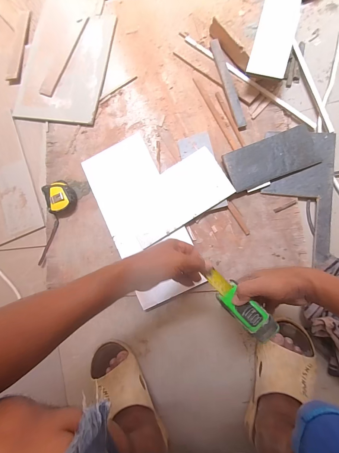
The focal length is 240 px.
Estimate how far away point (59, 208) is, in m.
0.573
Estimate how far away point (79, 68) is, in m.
0.648
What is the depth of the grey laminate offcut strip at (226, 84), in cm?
58.4
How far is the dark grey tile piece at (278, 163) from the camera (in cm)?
54.5
